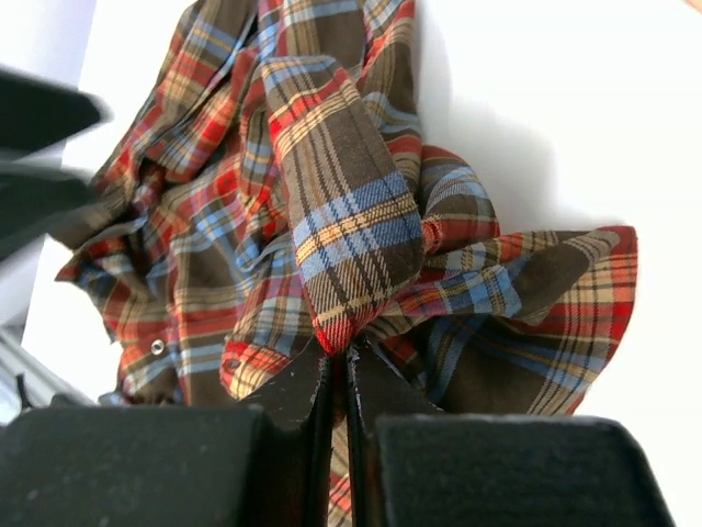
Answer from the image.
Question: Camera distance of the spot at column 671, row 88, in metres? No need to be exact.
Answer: 0.23 metres.

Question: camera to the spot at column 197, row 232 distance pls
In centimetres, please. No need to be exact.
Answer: 41 centimetres.

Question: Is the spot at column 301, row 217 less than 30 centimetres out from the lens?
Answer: Yes.

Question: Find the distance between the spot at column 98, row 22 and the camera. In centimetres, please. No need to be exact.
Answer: 57 centimetres.

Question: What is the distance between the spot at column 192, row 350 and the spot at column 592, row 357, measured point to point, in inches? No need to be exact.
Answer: 11 inches.

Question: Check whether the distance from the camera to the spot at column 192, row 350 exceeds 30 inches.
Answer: No.

